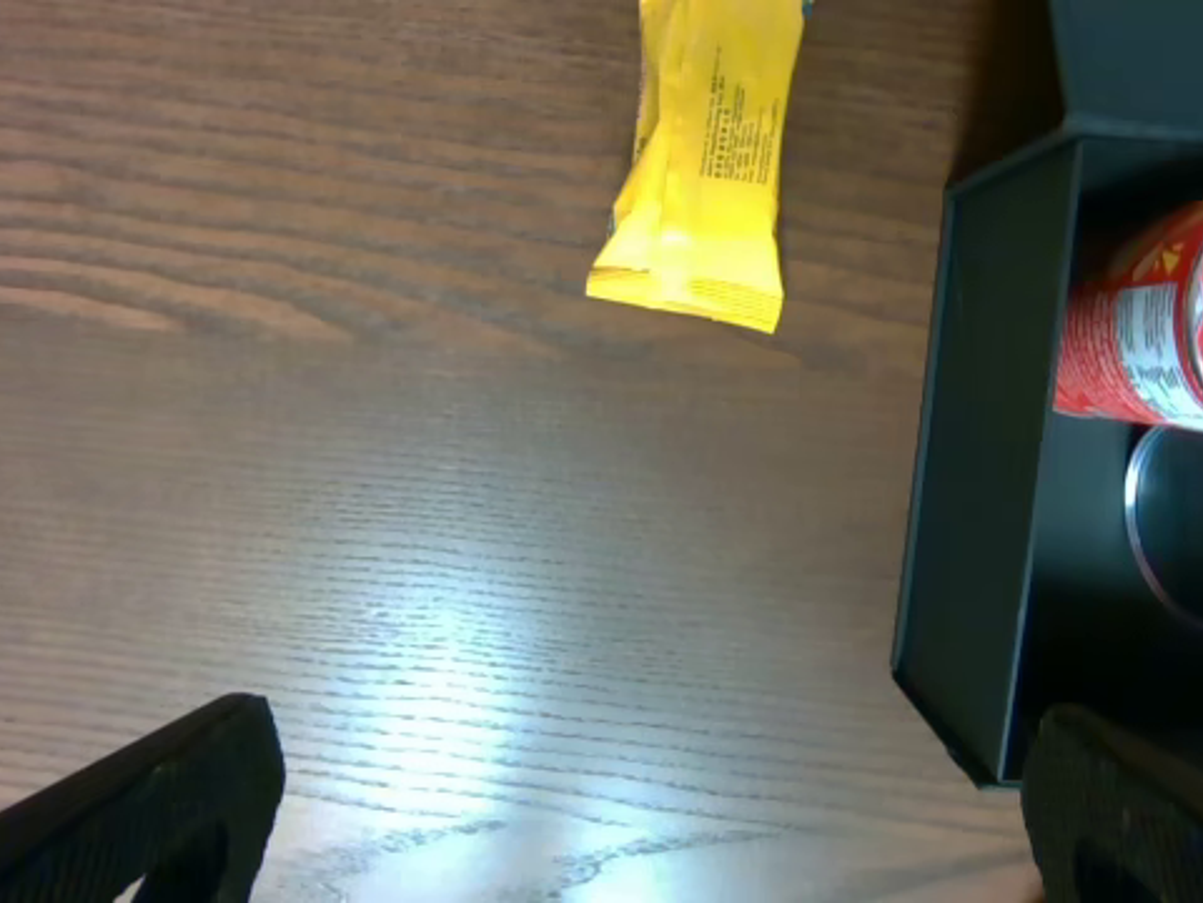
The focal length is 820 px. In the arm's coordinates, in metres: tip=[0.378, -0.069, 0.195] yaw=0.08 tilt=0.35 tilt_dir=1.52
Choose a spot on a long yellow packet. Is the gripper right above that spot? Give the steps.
Long yellow packet: at (687, 262)
Spot straight below the gripper: (620, 485)
Error right in the image ~ 0.021 m
Error up in the image ~ 0.078 m
Image right, in the arm's axes = (cos(yaw), sin(yaw)) = (cos(0.08), sin(0.08)) = (0.997, 0.080)
Image up, in the arm's axes = (-sin(yaw), cos(yaw)) = (-0.080, 0.997)
Move = error right * image right + error up * image up = 0.021 * (0.997, 0.080) + 0.078 * (-0.080, 0.997) = (0.015, 0.079) m
Goal = tip + move = (0.378, -0.069) + (0.015, 0.079) = (0.393, 0.010) m
Distance to move = sqrt(0.015**2 + 0.079**2) = 0.080 m
Lined up (within 0.02 m)? 0.080 >= 0.02, so no
